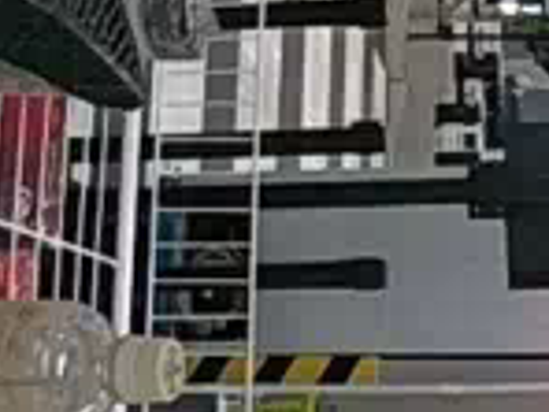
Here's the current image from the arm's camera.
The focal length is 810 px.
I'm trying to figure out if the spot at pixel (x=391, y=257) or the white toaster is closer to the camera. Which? No white toaster in view
which is deeper the short matt cream cap or the spot at pixel (x=406, y=228) The spot at pixel (x=406, y=228)
How far is the spot at pixel (x=450, y=402) from me, looking through this camera? Roughly 210 centimetres
Could you estimate how far the spot at pixel (x=472, y=213) is from the camera? Roughly 147 centimetres
